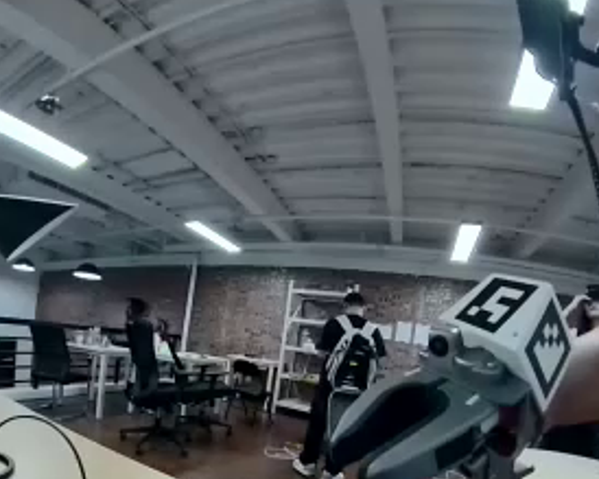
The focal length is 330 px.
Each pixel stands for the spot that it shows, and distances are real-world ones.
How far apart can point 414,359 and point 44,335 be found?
14.881 feet

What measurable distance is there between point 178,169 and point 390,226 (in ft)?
8.654

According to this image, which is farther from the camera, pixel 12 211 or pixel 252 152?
pixel 252 152

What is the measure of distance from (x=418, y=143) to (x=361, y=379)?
2.080m

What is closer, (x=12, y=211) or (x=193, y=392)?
(x=12, y=211)

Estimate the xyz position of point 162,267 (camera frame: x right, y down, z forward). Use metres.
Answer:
(-2.018, 0.349, 4.725)

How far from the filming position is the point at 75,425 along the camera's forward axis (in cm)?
214.9

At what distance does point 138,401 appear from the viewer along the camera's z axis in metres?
2.064

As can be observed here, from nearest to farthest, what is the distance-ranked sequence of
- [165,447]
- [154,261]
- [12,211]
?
[12,211], [165,447], [154,261]

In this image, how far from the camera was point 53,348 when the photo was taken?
234.8cm

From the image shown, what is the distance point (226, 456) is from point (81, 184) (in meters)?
3.496

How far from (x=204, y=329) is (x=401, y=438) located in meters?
4.786

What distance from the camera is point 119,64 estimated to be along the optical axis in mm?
2041

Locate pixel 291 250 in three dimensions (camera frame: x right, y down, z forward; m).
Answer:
(-0.104, 0.151, 4.892)

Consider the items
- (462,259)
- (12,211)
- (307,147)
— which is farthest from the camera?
(462,259)

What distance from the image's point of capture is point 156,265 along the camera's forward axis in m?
4.728

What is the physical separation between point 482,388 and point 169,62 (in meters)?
2.789

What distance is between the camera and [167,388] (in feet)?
7.480

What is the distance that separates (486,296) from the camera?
26.2cm

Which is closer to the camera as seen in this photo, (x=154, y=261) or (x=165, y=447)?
(x=165, y=447)

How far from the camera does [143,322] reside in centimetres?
223.8

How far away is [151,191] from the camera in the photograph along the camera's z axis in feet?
13.908

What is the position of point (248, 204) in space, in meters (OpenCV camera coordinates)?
(-0.564, -0.405, 3.847)
